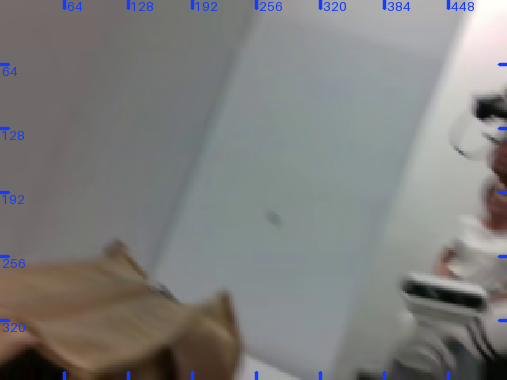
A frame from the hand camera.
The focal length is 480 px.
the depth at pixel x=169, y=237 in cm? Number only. 93
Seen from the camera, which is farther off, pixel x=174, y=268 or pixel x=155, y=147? pixel x=174, y=268
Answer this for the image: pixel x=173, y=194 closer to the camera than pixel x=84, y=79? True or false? False.
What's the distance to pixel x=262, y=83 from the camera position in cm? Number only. 90
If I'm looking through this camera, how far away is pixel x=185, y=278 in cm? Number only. 93
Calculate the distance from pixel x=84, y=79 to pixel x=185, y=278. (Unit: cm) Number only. 47
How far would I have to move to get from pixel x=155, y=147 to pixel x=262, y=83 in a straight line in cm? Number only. 25
